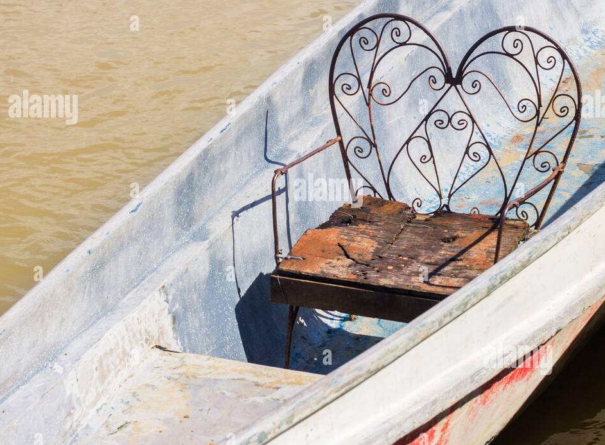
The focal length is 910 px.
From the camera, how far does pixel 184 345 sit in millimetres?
3213

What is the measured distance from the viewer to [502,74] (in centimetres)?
521

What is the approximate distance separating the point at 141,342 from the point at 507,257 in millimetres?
1227

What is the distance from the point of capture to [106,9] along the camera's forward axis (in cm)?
788

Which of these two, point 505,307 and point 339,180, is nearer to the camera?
point 505,307

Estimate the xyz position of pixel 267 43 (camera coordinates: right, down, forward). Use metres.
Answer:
(-0.28, -1.45, 7.39)

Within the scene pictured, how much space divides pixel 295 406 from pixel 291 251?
1.27 m

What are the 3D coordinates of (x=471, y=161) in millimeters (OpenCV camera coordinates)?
(873, -316, 4695)

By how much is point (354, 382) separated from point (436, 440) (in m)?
0.66

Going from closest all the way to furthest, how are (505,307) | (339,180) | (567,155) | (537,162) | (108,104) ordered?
1. (505,307)
2. (567,155)
3. (339,180)
4. (537,162)
5. (108,104)

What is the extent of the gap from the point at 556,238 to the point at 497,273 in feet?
1.17

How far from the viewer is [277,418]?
214 centimetres

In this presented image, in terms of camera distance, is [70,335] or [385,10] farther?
[385,10]

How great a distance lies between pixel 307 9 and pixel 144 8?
4.66 feet

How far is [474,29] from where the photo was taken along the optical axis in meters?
5.17

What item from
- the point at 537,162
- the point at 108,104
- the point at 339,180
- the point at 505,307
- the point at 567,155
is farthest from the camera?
the point at 108,104

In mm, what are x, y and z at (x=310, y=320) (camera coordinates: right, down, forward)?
(33, 403, 3732)

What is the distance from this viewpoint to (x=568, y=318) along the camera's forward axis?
313cm

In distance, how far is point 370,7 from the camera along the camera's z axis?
171 inches

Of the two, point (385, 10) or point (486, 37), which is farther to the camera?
point (385, 10)

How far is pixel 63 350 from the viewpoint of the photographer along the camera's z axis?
2.82 meters

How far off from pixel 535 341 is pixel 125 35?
210 inches

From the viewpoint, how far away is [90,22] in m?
7.65
